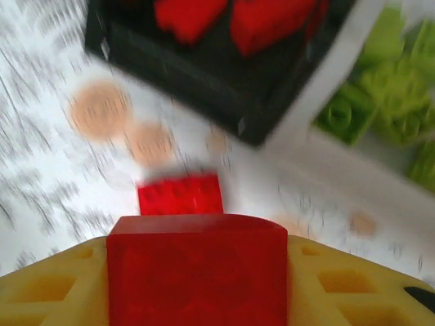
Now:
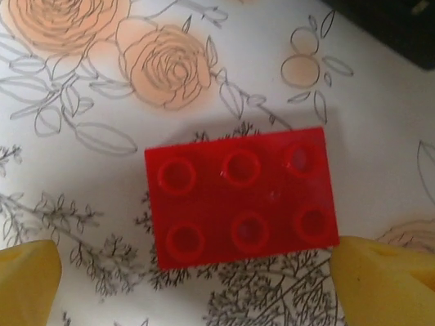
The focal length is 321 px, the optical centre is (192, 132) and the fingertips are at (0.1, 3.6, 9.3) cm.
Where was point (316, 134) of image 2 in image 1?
[214, 177]
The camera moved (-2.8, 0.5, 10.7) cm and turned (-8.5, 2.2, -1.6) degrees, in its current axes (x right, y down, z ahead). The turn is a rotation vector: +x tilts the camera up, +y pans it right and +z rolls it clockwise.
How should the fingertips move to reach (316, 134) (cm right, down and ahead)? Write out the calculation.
In image 1: (214, 177)
Lens distortion: small
With the camera's turn undone = (214, 177) rotated by (8.5, -2.2, 1.6) degrees = (201, 129)
Disparity in x = 201 - 316 = -115 px
Pixels from centre = 201 - 192 = 9 px
Depth = (focal length * move right - pixels from centre * move ahead) / disparity = (321 * (-2.8) - 9 * 10.7) / (-115) = (-898.8 - 96.3) / (-115) = -995.1 / (-115) = 8.7 cm
Right of the camera = (x - centre x) * depth / focal length = (316 - 192) * 8.7 / 321 = 3.4 cm
Down from the camera = (y - centre y) * depth / focal length = (134 - 132) * 8.7 / 321 = 0.1 cm
Offset = (right, down, depth) - fingertips = (3.4, 0.1, 8.7) - (0.1, 3.6, 9.3) = (3.3, -3.5, -0.6) cm
Is that point where the fingertips would close? no
